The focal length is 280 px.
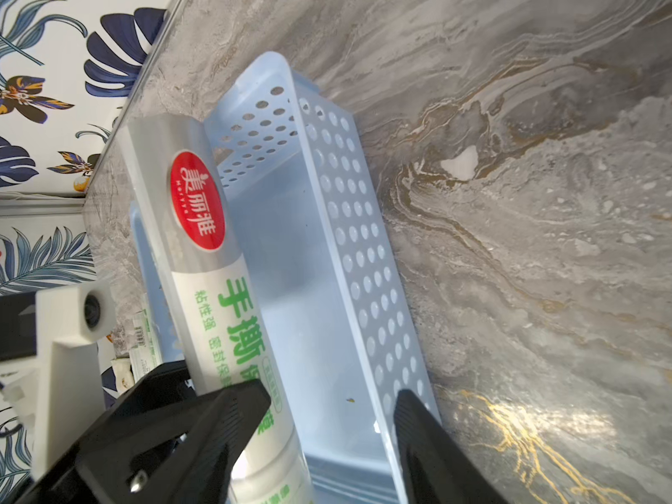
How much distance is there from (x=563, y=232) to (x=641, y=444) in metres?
0.106

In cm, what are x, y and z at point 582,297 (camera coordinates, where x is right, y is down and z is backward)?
(13.1, 2.3, -15.9)

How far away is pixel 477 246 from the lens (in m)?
0.182

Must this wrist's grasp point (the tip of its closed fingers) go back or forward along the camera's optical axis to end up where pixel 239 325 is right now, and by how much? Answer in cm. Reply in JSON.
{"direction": "forward", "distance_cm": 5.2}

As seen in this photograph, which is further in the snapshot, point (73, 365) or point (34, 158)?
point (34, 158)

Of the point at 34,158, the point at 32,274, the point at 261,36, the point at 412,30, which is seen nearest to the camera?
the point at 412,30

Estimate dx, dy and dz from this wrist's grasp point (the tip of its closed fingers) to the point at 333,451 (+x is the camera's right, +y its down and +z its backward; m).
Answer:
(0.002, 0.129, -0.177)

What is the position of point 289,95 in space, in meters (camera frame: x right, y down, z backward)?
(-0.025, -0.078, -0.149)

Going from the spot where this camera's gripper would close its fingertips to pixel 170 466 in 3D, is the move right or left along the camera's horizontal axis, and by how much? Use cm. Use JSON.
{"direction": "left", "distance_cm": 3.2}

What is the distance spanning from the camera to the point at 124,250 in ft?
1.696

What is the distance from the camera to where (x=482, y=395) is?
0.635 feet

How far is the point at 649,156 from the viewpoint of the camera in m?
0.141

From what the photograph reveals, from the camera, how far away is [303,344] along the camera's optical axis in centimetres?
27.7

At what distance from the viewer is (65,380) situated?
0.146 m

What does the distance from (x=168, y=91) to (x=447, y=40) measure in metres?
0.362

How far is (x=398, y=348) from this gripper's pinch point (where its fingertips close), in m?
0.093

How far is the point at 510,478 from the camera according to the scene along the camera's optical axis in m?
0.192

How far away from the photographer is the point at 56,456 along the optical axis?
13.3 cm

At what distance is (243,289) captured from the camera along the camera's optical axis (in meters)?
0.153

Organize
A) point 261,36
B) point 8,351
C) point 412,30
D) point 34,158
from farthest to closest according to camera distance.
point 34,158
point 261,36
point 412,30
point 8,351

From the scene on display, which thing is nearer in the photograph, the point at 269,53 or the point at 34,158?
the point at 269,53

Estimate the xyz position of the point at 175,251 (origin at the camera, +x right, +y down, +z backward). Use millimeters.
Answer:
(-81, 0, -137)

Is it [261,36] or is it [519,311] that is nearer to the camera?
[519,311]

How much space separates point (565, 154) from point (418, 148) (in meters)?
0.078

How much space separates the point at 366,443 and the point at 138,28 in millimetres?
568

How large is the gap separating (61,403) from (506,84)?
11.57 inches

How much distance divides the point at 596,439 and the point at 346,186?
19.0cm
